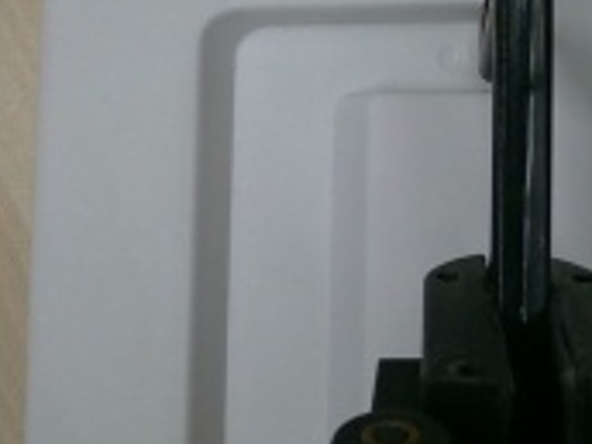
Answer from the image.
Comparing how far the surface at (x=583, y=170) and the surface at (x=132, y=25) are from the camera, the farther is the surface at (x=132, y=25).
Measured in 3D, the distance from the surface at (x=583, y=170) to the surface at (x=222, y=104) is 3 in.
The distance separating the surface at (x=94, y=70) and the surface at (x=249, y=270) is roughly 2 in.
